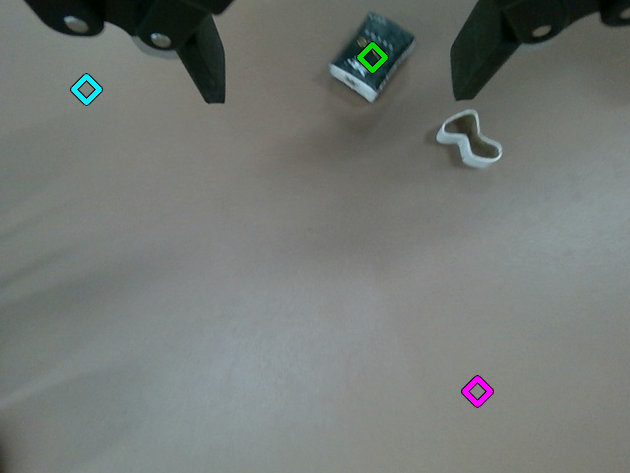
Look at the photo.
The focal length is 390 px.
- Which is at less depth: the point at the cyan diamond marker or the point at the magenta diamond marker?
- The point at the magenta diamond marker is closer.
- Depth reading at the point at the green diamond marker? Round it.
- The camera is 0.38 m from the point at the green diamond marker.
